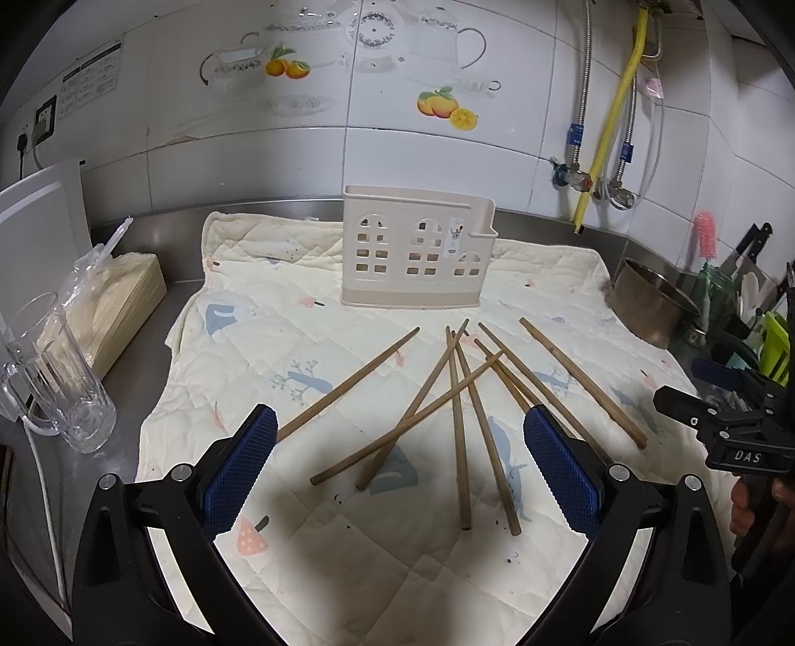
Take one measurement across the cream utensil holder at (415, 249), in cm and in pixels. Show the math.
True size ≈ 15.5 cm
Opposite edges: (417, 308), (420, 190)
Apparent size = √((420 - 417)² + (308 - 190)²) = 118 px
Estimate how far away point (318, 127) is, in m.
0.36
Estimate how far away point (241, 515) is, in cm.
15.7
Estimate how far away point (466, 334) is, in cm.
35.8
